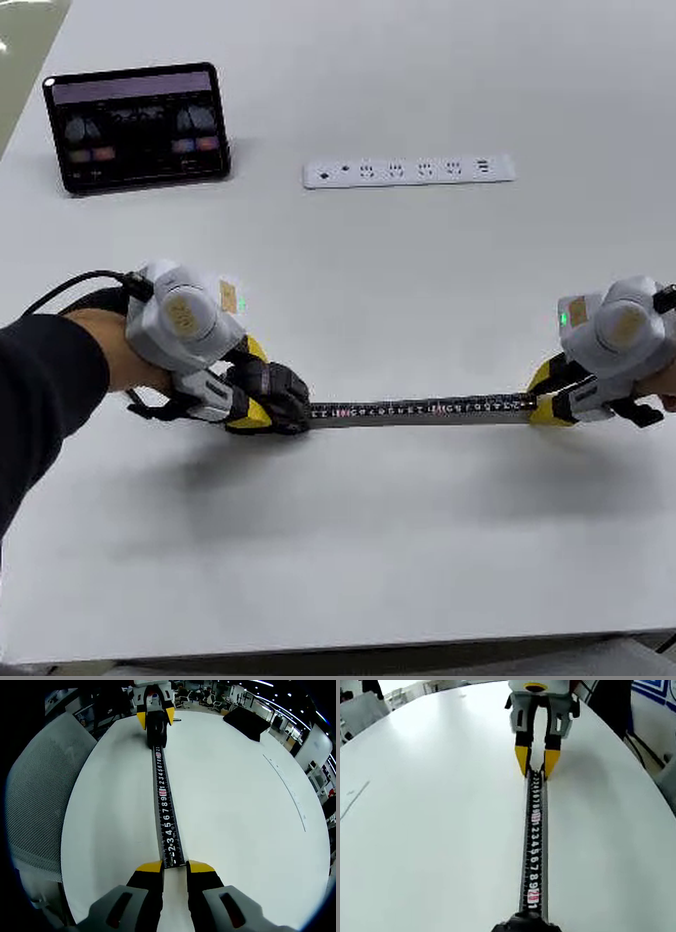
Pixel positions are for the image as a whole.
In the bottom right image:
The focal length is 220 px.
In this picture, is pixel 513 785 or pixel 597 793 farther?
pixel 513 785

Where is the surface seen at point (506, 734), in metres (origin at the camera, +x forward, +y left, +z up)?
(0.501, 0.006, 0.174)

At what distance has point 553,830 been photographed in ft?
0.80

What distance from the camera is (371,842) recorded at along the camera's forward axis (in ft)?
0.89

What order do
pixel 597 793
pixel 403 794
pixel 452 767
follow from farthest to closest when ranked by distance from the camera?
pixel 452 767 → pixel 403 794 → pixel 597 793

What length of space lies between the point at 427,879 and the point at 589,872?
168 millimetres

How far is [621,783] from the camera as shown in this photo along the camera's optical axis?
1.028 ft

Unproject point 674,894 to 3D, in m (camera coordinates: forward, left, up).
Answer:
(0.162, -0.172, -0.080)

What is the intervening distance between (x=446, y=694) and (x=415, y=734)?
866 millimetres

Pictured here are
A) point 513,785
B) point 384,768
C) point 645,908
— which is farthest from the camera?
point 384,768

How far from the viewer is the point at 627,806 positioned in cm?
26.9

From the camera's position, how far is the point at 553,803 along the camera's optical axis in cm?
28.2

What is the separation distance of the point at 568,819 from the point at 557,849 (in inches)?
1.96

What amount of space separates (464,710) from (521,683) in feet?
2.01

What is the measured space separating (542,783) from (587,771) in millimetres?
89

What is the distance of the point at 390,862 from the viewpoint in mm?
236

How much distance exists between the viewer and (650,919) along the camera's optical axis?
0.487 feet

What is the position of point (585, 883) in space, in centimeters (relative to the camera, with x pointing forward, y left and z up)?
(18.8, -7.4, -7.1)

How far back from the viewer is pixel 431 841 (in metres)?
0.25

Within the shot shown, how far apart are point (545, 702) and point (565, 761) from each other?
0.11 meters

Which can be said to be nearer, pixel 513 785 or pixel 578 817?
pixel 578 817

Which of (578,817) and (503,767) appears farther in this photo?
(503,767)

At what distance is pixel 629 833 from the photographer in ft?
0.76
